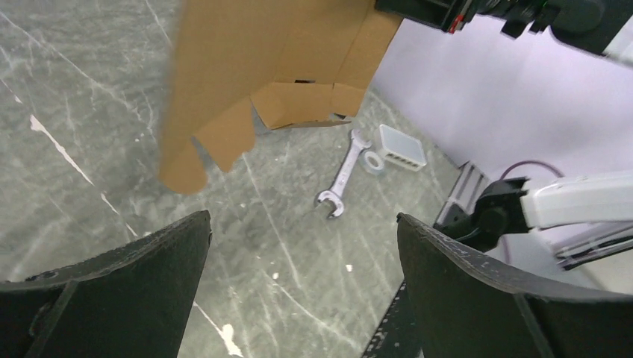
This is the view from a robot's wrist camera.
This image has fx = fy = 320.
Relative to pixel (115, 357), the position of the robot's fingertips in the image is higher.
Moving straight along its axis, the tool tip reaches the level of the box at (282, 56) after 9 in.
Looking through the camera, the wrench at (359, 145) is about 23 in away.
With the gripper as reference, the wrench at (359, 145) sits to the right.
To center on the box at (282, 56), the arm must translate left.
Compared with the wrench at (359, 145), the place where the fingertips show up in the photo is lower.
